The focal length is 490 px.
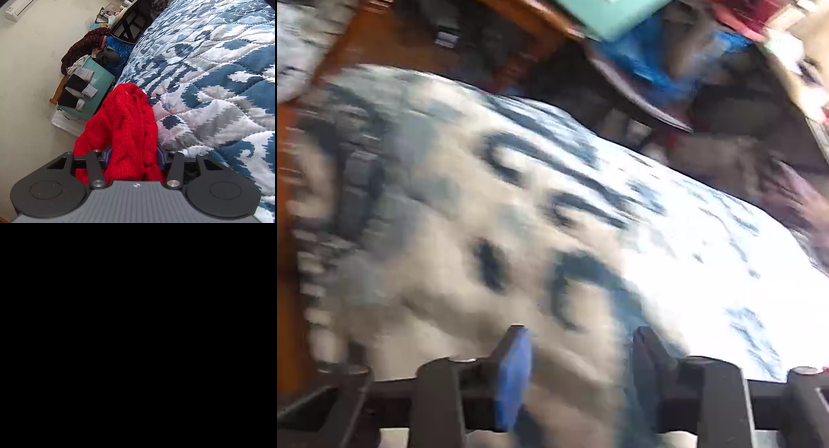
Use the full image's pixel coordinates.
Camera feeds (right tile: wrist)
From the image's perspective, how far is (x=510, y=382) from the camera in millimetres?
107

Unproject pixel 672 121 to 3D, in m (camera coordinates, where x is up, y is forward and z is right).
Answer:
(0.258, 1.185, 0.296)

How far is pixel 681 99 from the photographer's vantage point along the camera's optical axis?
116.1 centimetres

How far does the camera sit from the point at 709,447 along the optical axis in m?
0.069

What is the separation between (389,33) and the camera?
2.792ft

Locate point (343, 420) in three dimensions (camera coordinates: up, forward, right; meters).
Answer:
(-0.033, 0.074, -0.036)

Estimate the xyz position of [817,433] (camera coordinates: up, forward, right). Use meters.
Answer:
(-0.035, 0.068, 0.044)

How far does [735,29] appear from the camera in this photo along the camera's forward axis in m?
0.991

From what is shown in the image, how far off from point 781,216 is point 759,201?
10.6cm

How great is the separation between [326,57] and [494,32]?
0.352 metres

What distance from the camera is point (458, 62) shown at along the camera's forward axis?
95.8cm

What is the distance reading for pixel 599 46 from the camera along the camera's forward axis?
984 mm

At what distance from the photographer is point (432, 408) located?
0.270ft

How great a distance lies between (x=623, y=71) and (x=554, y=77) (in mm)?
158

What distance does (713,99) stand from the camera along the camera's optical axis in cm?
132.7
